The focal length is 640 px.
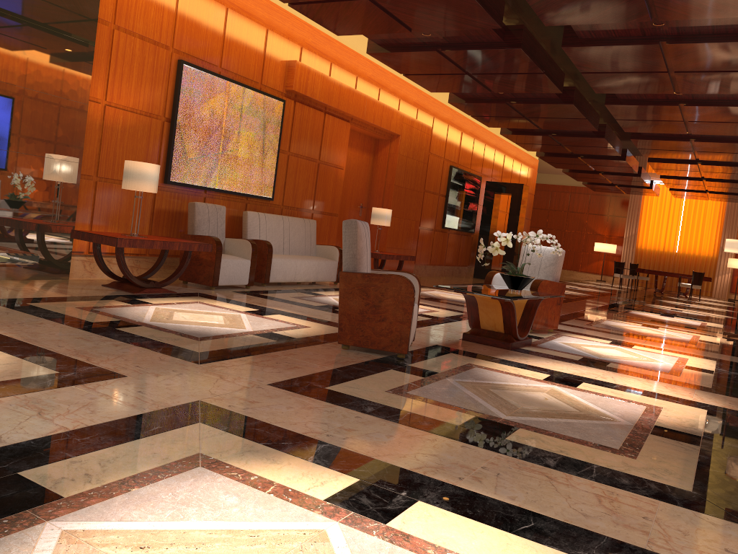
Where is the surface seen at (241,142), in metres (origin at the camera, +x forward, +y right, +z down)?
(8.48, -1.70, -1.45)

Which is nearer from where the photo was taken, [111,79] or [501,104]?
[111,79]

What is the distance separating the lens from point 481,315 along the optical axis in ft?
19.3

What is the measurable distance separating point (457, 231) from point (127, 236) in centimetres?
1030

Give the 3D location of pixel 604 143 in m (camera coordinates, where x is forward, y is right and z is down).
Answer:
(13.22, 4.87, -2.24)

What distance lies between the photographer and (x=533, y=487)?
97.0 inches

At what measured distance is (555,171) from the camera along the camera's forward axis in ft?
85.1

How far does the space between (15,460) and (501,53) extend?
7.22m

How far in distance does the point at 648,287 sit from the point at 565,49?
1977 cm

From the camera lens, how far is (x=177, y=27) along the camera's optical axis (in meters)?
7.39

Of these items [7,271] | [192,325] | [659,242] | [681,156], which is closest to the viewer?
[192,325]

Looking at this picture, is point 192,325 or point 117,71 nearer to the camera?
point 192,325

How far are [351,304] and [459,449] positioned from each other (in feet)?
6.54

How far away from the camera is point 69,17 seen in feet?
20.3

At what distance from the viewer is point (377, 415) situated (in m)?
3.16

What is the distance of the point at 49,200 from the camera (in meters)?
6.24

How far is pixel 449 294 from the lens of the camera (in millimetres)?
10526

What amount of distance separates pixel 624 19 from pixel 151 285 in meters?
5.38

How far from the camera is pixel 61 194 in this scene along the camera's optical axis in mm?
6346

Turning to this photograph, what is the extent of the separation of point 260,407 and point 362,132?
358 inches

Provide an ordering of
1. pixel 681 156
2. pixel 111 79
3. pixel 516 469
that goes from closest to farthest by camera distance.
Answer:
pixel 516 469
pixel 111 79
pixel 681 156

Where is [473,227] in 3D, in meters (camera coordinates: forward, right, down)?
(16.30, 2.68, -0.61)
